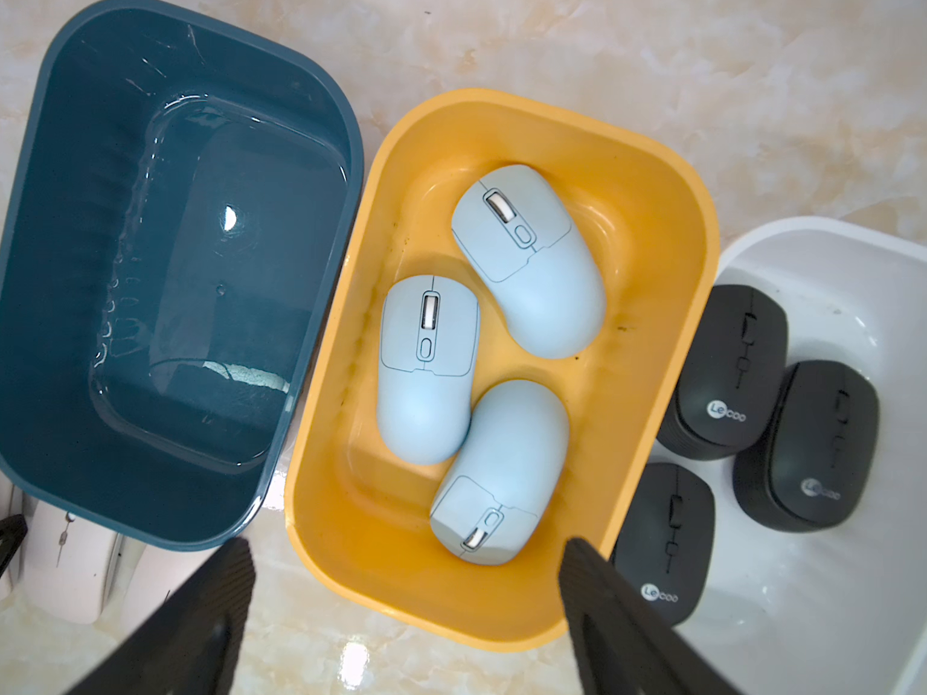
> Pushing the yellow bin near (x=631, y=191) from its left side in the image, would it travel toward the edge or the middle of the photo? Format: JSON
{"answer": "the edge"}
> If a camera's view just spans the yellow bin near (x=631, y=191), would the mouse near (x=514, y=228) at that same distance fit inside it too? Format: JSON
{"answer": "yes"}
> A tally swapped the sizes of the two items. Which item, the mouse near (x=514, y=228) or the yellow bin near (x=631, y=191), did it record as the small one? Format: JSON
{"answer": "the yellow bin"}
